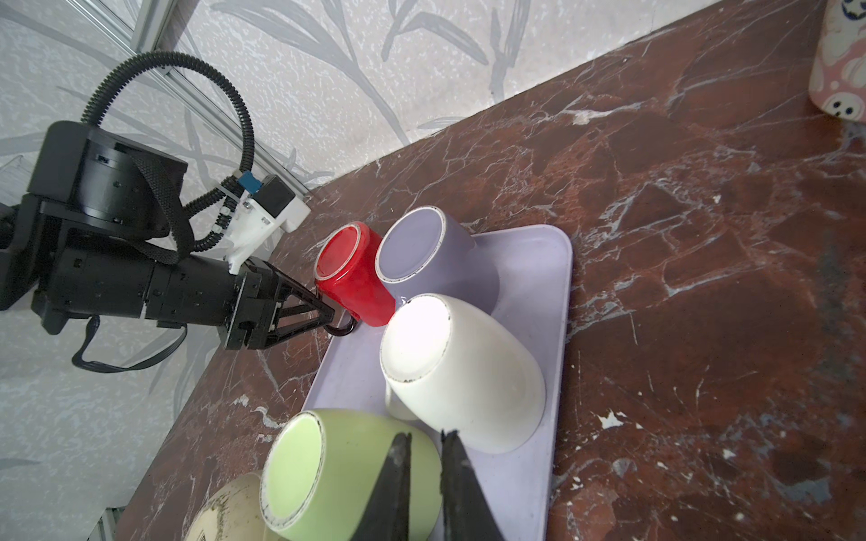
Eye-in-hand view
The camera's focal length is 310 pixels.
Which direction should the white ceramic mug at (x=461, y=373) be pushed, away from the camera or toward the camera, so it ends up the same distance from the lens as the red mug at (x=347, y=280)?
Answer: Away from the camera.
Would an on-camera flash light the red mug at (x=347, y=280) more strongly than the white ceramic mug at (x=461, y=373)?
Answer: No.
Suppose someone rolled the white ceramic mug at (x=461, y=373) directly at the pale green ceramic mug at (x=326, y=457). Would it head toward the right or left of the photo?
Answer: Left.
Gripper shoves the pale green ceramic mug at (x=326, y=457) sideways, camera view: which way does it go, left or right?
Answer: Left.
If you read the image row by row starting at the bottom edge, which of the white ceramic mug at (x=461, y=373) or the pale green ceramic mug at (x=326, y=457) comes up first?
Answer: The pale green ceramic mug.
